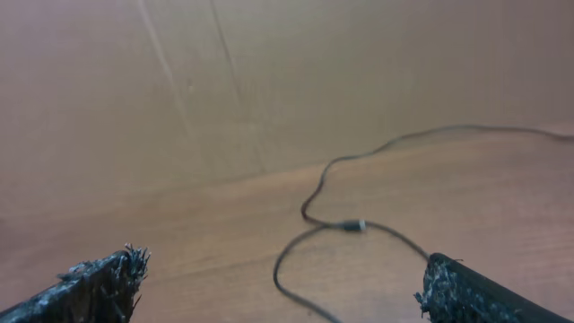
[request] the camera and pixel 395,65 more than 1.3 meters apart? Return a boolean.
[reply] false
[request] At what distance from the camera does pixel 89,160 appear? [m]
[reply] 0.714 meters
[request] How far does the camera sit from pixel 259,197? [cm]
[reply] 56.1 centimeters
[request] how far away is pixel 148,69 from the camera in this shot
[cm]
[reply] 59.7 centimeters
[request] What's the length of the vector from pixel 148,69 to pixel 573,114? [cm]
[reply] 81.0 centimeters
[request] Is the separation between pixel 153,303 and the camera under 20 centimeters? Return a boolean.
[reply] false
